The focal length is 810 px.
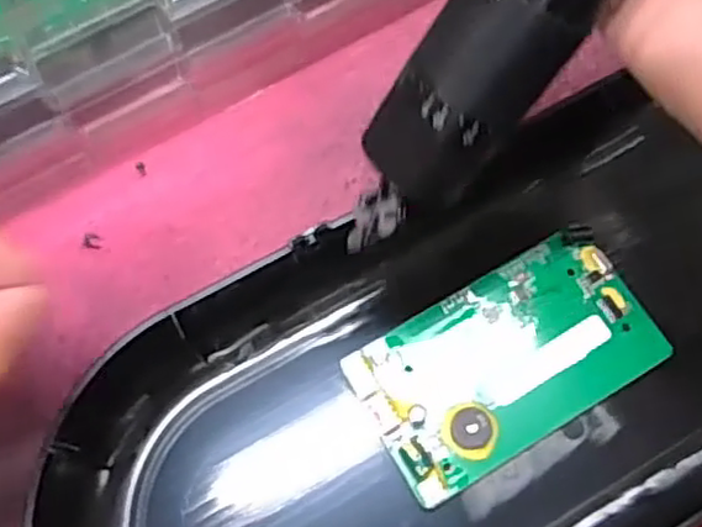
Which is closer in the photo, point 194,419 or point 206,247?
point 194,419

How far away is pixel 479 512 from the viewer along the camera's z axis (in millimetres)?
279

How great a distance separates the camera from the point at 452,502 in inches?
11.14

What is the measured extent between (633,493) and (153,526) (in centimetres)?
16.4

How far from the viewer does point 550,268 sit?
30.4 cm

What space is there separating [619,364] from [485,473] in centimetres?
6.3

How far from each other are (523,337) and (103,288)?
6.37 inches

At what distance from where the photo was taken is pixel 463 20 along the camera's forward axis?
19.7 centimetres

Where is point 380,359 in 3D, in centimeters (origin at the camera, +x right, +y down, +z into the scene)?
(1.1, 3.5, 29.4)

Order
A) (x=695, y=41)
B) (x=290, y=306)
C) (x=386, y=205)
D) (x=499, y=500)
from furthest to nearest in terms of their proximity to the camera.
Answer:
(x=290, y=306)
(x=499, y=500)
(x=386, y=205)
(x=695, y=41)

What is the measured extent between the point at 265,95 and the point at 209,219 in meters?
0.06

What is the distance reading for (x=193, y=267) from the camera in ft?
1.05

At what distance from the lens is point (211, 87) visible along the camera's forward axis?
0.34 m

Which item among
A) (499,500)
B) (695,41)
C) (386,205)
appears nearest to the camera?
(695,41)

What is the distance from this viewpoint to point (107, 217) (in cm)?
32.6

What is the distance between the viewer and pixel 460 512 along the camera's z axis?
0.28 meters

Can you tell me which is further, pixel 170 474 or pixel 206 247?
pixel 206 247

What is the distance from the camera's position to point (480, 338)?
11.72 inches

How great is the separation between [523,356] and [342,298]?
7.1 centimetres

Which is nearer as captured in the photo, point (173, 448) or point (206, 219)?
point (173, 448)

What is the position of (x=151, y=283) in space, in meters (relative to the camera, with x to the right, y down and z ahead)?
(-0.078, 0.008, 0.317)

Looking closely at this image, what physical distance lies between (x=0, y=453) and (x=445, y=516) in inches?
6.34

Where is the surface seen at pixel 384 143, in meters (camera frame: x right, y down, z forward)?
(0.009, -0.034, 0.226)
